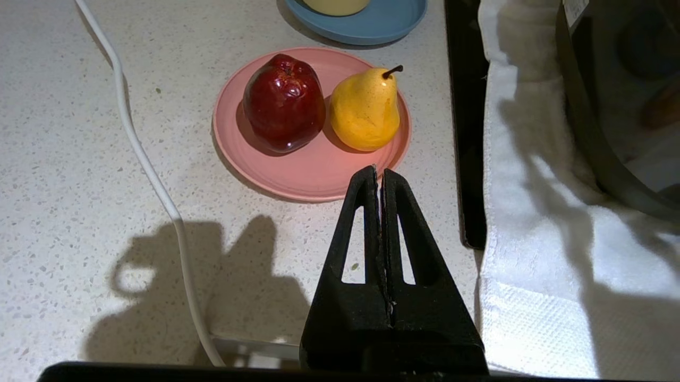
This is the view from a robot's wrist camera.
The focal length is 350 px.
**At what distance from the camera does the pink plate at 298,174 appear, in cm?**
35.0 centimetres

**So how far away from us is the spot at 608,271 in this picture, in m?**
0.337 metres

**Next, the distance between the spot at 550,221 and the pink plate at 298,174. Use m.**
0.262 metres

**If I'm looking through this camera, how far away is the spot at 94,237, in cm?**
29.7 centimetres

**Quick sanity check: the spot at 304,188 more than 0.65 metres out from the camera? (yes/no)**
no

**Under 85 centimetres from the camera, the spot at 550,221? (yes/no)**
yes

